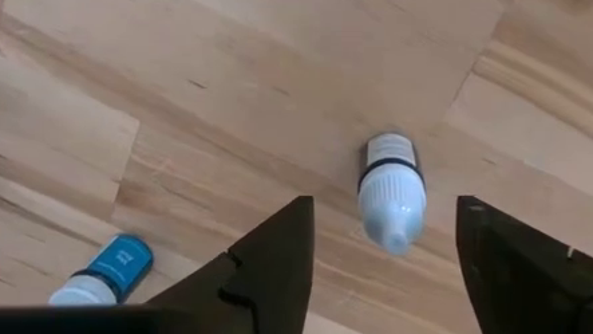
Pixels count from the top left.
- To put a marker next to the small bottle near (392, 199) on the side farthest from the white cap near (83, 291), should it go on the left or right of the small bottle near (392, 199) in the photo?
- Right
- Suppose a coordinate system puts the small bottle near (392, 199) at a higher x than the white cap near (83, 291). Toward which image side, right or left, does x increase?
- Right
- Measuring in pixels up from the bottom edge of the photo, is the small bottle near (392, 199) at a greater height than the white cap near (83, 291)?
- Yes
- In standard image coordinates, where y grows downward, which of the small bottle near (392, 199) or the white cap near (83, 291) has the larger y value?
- The white cap
